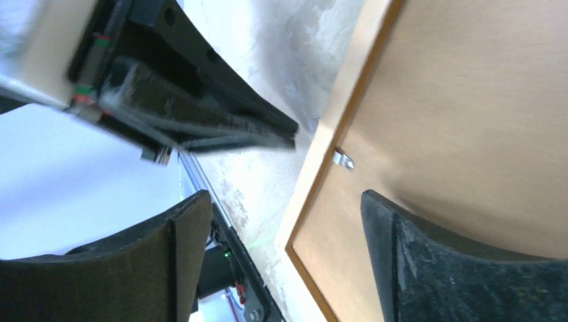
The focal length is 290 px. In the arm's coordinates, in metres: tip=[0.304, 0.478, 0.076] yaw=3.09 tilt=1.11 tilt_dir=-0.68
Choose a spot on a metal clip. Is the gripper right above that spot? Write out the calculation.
Metal clip: pixel (341, 159)
Where the gripper would land: (357, 176)
Gap right in the image ≈ -0.011 m
Gap up in the image ≈ 0.008 m
Image right, in the arm's axes = (cos(yaw), sin(yaw)) = (cos(3.09), sin(3.09)) = (-0.999, 0.052)
Image up, in the arm's axes = (-sin(yaw), cos(yaw)) = (-0.052, -0.999)
Move = gap right × image right + gap up × image up = -0.011 × (-0.999, 0.052) + 0.008 × (-0.052, -0.999) = (0.011, -0.009) m
Target = tip + move = (0.304, 0.478) + (0.011, -0.009) = (0.315, 0.469) m
Length of the move = √(0.011² + (-0.009)²) = 0.014 m
Lined up (within 0.02 m)? 0.014 < 0.02, so yes
